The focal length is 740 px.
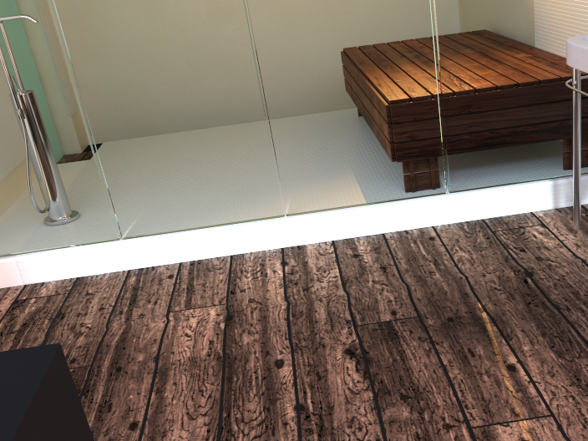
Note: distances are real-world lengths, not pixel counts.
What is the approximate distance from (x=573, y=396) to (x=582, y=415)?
3.2 inches

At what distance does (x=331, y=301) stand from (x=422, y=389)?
2.05 ft

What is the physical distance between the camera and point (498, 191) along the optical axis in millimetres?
3039

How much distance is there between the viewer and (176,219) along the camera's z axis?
3.05 metres

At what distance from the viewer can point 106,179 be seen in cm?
296

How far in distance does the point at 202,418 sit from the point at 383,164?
53.5 inches

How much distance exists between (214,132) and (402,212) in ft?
2.75

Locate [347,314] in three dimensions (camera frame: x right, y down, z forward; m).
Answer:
(0.18, 0.32, 2.48)

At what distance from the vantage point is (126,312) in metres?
2.73

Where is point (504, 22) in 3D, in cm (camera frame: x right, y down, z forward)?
(81, -76, 280)

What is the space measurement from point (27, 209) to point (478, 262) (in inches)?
69.7

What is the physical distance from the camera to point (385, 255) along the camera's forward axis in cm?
288

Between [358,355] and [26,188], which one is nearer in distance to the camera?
[358,355]

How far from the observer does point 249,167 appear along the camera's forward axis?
297 cm

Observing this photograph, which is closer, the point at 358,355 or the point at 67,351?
the point at 358,355

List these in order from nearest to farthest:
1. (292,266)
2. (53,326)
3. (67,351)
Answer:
(67,351)
(53,326)
(292,266)

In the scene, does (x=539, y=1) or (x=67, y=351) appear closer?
(x=67, y=351)

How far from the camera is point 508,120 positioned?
9.66ft

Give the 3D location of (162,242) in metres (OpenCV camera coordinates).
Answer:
(-0.54, 0.09, 3.06)

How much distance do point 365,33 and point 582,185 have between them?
1.12 m

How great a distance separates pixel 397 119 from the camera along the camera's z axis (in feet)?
9.58

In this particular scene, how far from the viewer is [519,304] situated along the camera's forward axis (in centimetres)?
237

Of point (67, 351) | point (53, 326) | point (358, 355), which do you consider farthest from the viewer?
point (53, 326)
